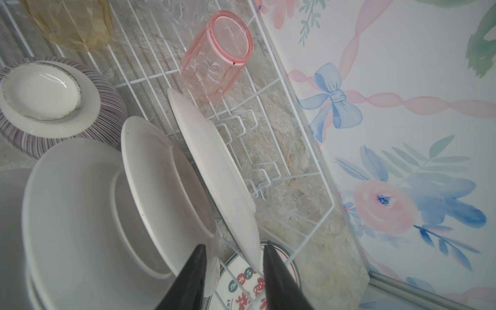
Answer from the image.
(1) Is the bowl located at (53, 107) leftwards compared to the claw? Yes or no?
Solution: yes
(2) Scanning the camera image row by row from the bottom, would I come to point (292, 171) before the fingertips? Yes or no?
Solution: no
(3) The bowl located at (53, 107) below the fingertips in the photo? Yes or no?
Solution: no
